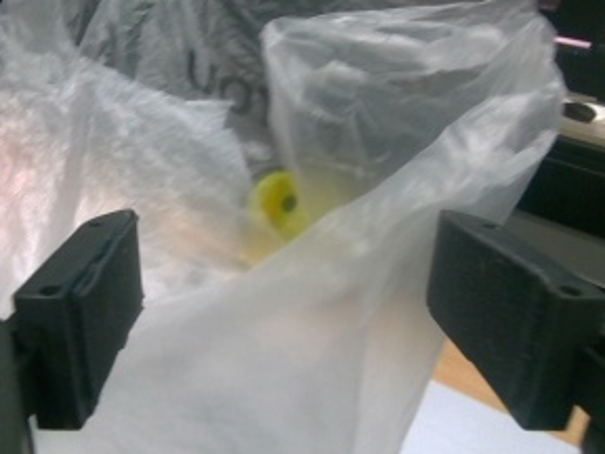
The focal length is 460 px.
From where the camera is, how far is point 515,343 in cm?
8.1

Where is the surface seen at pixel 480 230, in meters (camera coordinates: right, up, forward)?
(0.034, -0.001, 0.093)

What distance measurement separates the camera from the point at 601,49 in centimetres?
128.8

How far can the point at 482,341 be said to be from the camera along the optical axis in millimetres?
90

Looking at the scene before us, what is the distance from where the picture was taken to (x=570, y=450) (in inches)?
14.13

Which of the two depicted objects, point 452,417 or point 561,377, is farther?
point 452,417

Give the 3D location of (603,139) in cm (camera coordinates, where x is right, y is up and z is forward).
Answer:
(61.0, 17.8, 100.4)

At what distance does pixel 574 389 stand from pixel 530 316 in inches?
0.51

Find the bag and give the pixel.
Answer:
(225, 186)

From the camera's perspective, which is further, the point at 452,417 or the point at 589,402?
the point at 452,417

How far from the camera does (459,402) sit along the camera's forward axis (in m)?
0.375

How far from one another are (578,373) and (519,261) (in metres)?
0.019

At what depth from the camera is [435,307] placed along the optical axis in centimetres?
10.5

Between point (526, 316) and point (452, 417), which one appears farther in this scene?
point (452, 417)

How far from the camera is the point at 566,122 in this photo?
109.2cm

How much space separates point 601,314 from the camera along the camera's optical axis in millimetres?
75

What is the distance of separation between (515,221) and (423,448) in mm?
1414

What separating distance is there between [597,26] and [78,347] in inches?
60.91
